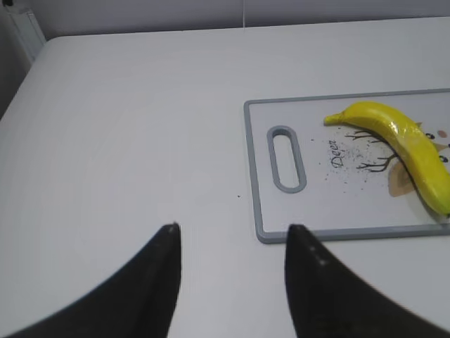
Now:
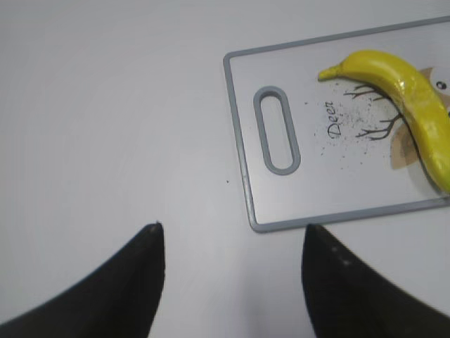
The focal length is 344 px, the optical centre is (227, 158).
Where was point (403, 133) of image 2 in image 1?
[399, 169]
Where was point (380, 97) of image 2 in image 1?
[377, 140]
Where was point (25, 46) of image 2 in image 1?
[82, 85]
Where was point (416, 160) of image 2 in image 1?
[413, 191]
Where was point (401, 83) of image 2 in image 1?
[394, 125]
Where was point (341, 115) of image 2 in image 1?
[343, 151]
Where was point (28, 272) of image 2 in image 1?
[35, 257]
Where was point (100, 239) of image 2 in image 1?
[111, 233]
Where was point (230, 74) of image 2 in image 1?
[249, 115]
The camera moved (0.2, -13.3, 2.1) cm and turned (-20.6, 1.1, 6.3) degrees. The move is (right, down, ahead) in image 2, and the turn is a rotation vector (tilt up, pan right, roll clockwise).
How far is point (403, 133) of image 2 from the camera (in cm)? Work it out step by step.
Match in image 1: (399, 169)
Lens distortion: small
Without the rotation = (399, 169) rotated by (20.6, -1.1, -6.3) degrees = (395, 21)
Parallax in y = 21 − 133 = -112 px
Pixels from centre = 21 − 158 = -137 px
Depth = (focal length × move down − pixels from centre × move ahead) / parallax = (344 × (-13.3) − (-137) × 2.1) / (-112) = (-4575.2 − (-287.7)) / (-112) = -4287.5 / (-112) = 38.3 cm
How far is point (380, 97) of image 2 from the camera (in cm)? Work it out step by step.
Match in image 1: (377, 140)
Lens distortion: small
Without the rotation = (377, 140) rotated by (20.6, -1.1, -6.3) degrees = (373, -10)
Parallax in y = -10 − 97 = -107 px
Pixels from centre = -10 − 158 = -168 px
Depth = (focal length × move down − pixels from centre × move ahead) / parallax = (344 × (-13.3) − (-168) × 2.1) / (-107) = (-4575.2 − (-352.8)) / (-107) = -4222.4 / (-107) = 39.5 cm
